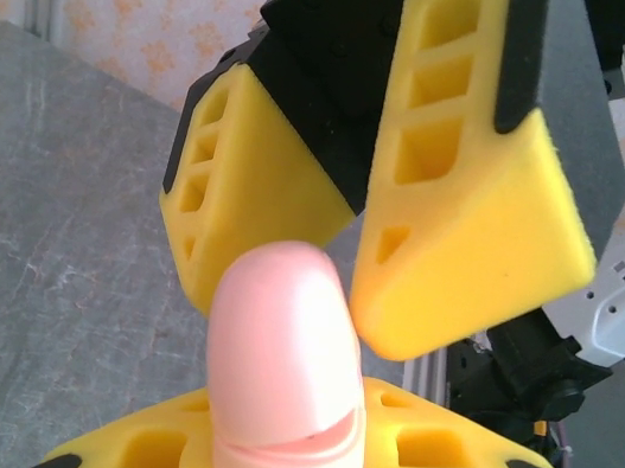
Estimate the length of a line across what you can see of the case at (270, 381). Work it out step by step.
Physical size ≈ 2.0 cm
Endpoints: (208, 387), (360, 374)
Apparent size = √((360 - 208)² + (387 - 374)²) = 153 px
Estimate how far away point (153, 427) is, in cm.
7.0
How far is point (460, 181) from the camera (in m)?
0.065
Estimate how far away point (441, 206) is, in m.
0.065
